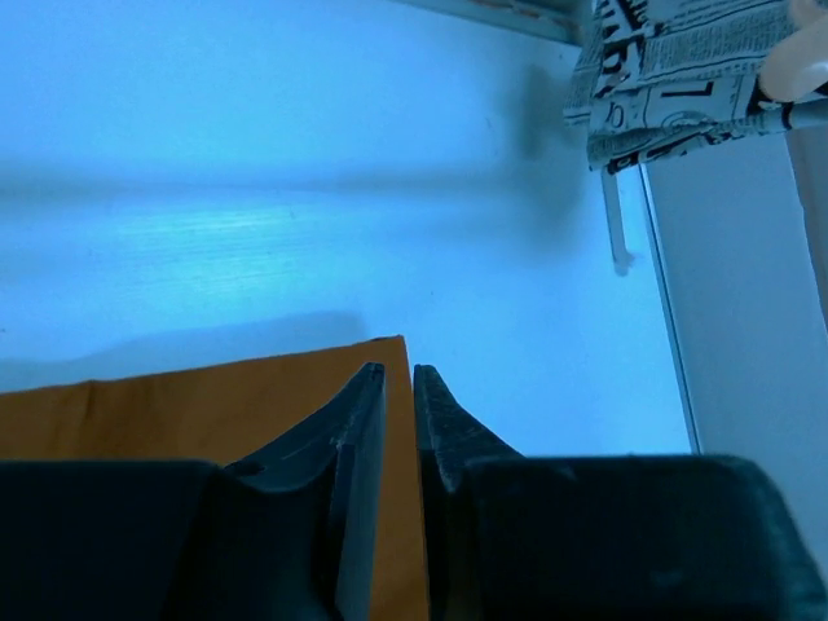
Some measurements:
[request] What's the lateral misalignment of the black-and-white patterned cloth near (673, 78) relative to the jaws? Measure in cm.
[reply] right by 22.3
[request] What's the depth of the black-and-white patterned cloth near (673, 78) in this frame? Measure in cm.
[reply] 42.2
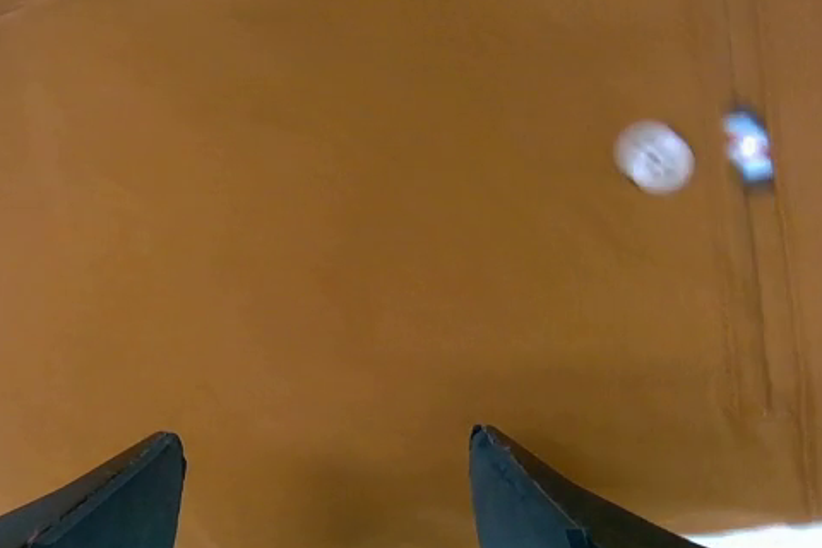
[request] What's the lateral misalignment of the white button near (651, 158) relative to the jaws? Measure in cm.
[reply] right by 8.7
[request] What's the depth of the white button near (651, 158) in this frame? Measure in cm.
[reply] 18.0
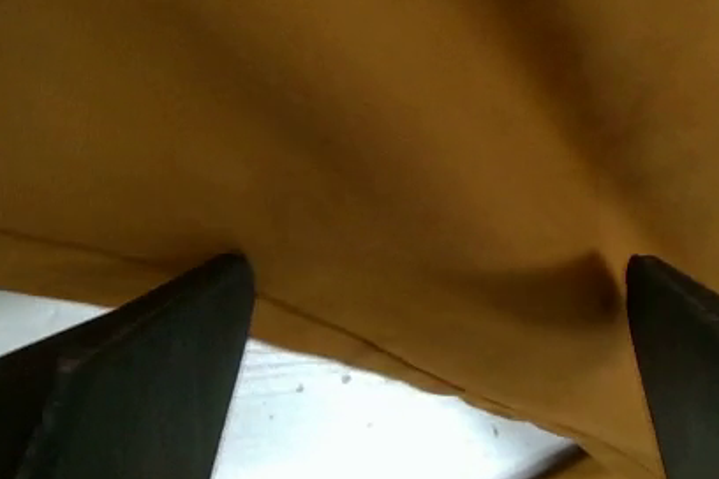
[request] What's the depth of the brown fabric near (423, 60) in this frame? Measure in cm.
[reply] 15.0
